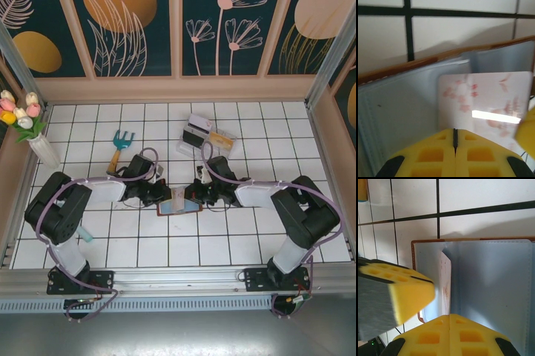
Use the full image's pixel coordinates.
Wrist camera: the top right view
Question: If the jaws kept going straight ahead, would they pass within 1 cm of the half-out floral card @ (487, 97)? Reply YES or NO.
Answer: NO

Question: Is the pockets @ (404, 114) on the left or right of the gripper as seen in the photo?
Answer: left

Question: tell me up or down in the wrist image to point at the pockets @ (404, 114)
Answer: up

